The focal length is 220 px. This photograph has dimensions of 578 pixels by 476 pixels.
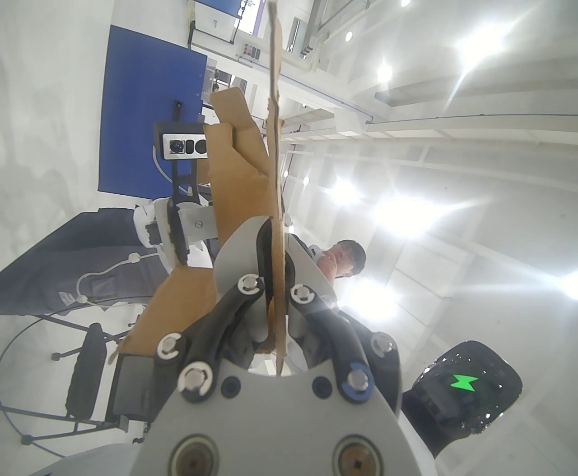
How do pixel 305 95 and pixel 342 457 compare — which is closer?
pixel 342 457

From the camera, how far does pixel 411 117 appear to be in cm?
528.7

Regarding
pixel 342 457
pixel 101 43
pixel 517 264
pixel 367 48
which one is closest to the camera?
pixel 342 457

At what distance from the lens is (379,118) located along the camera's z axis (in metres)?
5.795

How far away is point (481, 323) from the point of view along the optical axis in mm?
4083

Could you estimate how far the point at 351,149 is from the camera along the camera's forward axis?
6.715 meters

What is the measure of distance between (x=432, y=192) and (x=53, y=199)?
619.8cm

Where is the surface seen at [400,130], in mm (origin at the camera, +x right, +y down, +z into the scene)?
(2989, -2701, 5284)

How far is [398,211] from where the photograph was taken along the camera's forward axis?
18.162ft

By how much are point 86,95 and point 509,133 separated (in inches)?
241.68

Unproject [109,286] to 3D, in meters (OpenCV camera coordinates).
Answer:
(-0.555, 0.157, 0.679)

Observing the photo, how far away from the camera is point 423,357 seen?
188.31 inches

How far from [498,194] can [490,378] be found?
5.379 meters

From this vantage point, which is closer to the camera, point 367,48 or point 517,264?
point 517,264

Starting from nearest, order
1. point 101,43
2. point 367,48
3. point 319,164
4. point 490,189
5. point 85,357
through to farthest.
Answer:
1. point 101,43
2. point 85,357
3. point 490,189
4. point 367,48
5. point 319,164

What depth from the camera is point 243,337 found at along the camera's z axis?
0.081 m

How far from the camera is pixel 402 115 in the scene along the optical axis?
18.020 feet

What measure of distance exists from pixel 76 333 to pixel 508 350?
6.139 metres

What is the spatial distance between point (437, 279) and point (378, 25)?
19.330ft

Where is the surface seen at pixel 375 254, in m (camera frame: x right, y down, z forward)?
(2.548, 0.436, 5.793)

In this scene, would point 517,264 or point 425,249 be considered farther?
point 425,249

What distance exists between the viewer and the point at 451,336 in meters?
4.613

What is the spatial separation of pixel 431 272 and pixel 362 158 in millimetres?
3696
